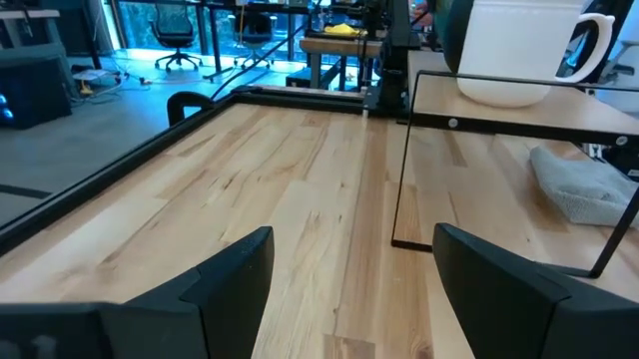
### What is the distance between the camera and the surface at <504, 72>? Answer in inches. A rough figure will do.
11 in.

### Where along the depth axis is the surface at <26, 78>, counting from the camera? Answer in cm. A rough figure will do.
267 cm.

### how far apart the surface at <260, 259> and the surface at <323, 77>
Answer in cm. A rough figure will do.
218 cm.

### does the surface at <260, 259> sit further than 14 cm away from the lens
No.

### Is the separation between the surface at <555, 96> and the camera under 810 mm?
Yes.

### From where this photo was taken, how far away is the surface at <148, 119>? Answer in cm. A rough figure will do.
303 cm.

